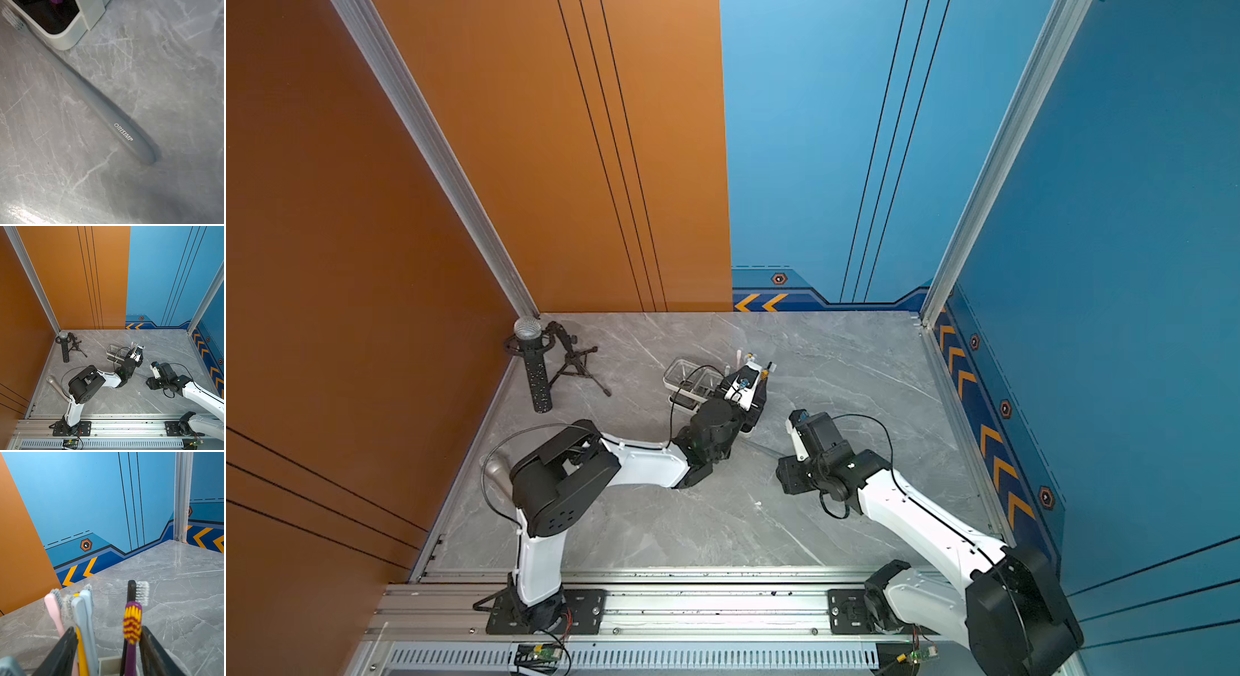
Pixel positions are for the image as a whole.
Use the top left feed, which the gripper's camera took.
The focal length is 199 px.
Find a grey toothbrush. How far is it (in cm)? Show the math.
Position in the image: (94, 96)
Opposite edges: (4, 8), (153, 162)
Apparent size = √((153 - 4)² + (162 - 8)²) = 214 px
Real size ≈ 18.5 cm
Distance = focal length · real size / apparent size = 199 · 18.5 / 214 = 17.2 cm
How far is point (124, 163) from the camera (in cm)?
16.2
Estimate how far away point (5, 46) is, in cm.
19.7
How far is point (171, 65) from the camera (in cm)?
15.8
